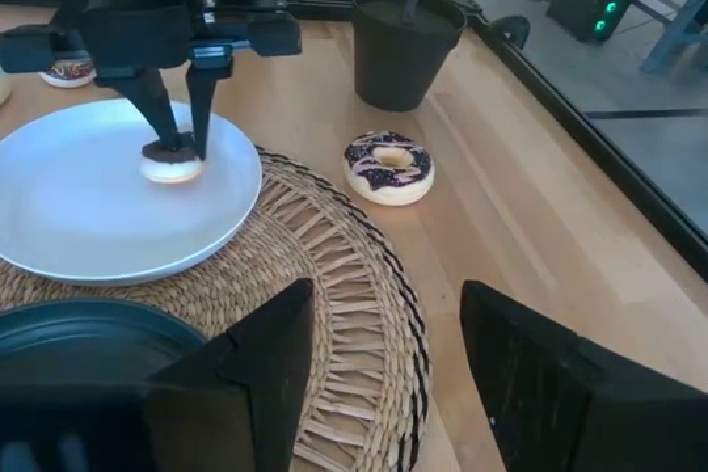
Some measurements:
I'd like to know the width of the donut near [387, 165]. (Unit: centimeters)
8 cm.

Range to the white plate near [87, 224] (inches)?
12 in.

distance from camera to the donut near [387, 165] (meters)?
0.37 m.

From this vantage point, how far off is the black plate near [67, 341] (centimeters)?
23 cm.

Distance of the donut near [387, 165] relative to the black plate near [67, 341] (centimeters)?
26 cm.

